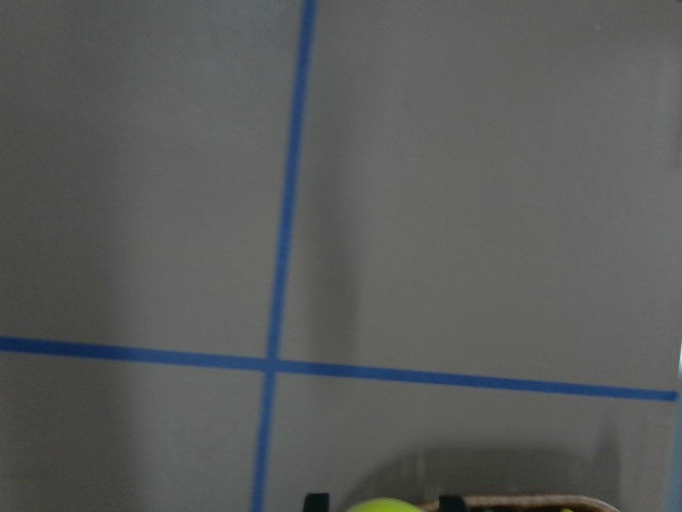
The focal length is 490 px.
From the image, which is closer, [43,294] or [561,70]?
[43,294]

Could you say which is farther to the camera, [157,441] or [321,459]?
[321,459]

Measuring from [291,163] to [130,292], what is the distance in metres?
0.147

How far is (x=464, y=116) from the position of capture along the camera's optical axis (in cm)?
40.9

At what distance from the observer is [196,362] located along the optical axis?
1.174ft

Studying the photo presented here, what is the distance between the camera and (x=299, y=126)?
368 millimetres

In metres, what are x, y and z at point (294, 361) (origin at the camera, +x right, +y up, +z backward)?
(-0.036, -0.083, -0.380)

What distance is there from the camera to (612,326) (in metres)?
0.475

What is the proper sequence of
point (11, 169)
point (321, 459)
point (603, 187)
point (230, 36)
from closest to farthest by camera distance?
point (11, 169), point (230, 36), point (321, 459), point (603, 187)

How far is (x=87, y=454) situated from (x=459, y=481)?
297mm

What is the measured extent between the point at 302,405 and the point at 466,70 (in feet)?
0.992

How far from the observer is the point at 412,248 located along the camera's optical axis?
1.328 ft

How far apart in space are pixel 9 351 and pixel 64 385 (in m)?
0.041

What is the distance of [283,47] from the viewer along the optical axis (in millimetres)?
360

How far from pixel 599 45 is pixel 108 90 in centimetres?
41.5

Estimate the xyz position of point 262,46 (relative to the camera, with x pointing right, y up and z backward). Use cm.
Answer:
(-5.7, 15.0, -35.5)

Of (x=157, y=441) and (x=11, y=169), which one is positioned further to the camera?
(x=157, y=441)

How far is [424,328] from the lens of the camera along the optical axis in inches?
16.33

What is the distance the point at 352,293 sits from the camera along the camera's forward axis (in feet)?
1.285

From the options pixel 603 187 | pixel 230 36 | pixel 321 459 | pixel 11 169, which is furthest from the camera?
pixel 603 187

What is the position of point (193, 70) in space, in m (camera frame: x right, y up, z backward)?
(-0.103, 0.128, -0.342)

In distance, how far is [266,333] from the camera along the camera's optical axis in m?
0.373

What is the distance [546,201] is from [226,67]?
29.3cm
